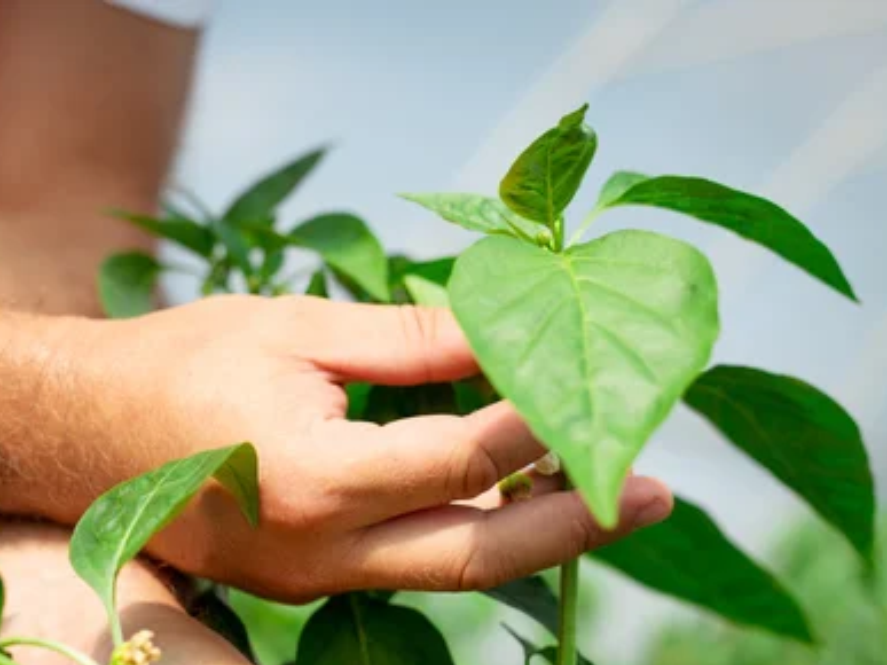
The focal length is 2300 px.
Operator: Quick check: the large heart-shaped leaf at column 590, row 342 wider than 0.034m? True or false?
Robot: true
